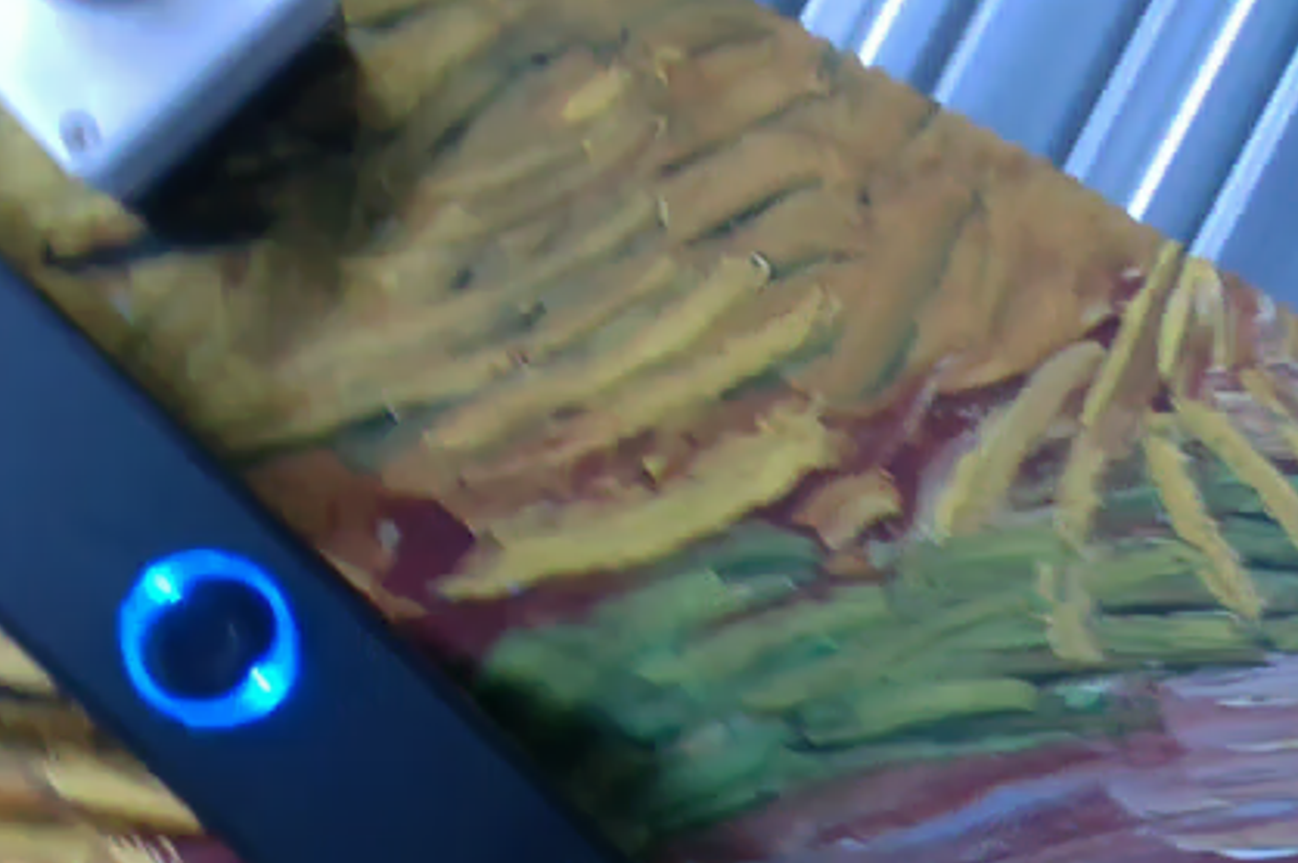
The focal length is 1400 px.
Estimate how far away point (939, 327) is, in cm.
35.1
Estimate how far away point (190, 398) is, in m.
0.350
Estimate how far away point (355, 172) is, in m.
0.348
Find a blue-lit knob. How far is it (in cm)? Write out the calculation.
Position in the image: (203, 616)
Edges: (188, 554), (230, 723)
Apparent size = sqrt((230 - 188)^2 + (723 - 554)^2) = 174 px
Physical size ≈ 3.7 cm
Distance = focal length * physical size / apparent size = 1400 * 3.7 / 174 = 29.8 cm
